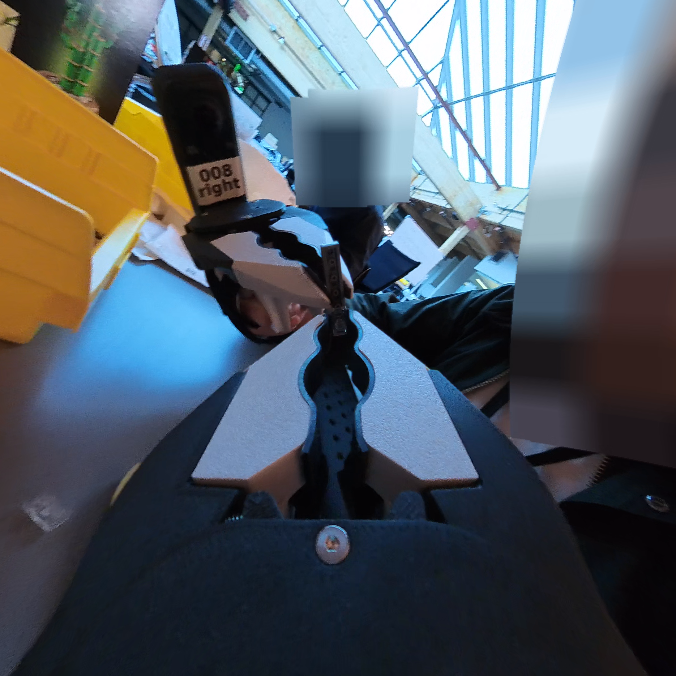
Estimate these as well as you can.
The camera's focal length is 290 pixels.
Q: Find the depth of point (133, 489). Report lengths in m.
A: 0.063 meters
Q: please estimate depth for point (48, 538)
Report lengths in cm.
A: 12.6 centimeters
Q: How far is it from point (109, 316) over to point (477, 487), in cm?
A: 28.8 centimeters
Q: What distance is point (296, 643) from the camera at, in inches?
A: 1.6 inches
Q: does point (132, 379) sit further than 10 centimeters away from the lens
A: Yes
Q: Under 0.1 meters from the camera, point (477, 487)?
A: Yes
